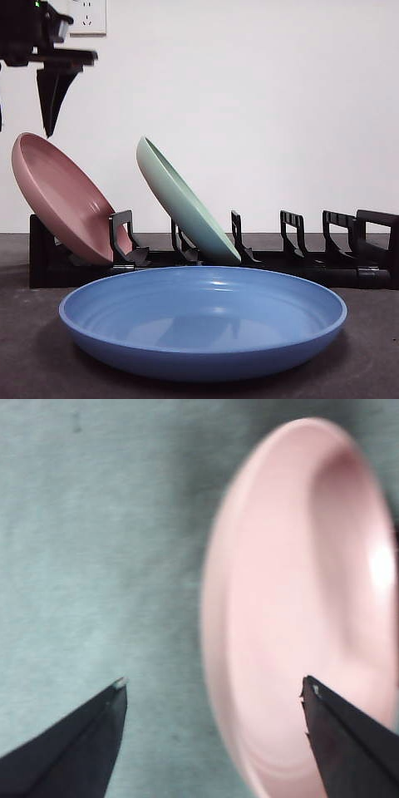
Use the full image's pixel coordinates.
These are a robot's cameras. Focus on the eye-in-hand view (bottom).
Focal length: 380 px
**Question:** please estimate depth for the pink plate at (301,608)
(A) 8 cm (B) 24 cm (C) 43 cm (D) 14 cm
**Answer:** B

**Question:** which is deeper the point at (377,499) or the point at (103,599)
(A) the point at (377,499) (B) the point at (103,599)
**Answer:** B

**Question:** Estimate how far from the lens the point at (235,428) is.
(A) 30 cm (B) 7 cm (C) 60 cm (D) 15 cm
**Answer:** A

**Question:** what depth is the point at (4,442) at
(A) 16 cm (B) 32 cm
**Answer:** B

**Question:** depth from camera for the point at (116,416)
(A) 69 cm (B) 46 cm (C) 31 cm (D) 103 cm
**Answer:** C

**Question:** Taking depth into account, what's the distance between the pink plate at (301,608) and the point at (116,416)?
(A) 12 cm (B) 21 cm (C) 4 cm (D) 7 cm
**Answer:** B

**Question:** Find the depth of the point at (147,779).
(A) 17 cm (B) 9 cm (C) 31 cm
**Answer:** C

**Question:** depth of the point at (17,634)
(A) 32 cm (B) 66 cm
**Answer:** A

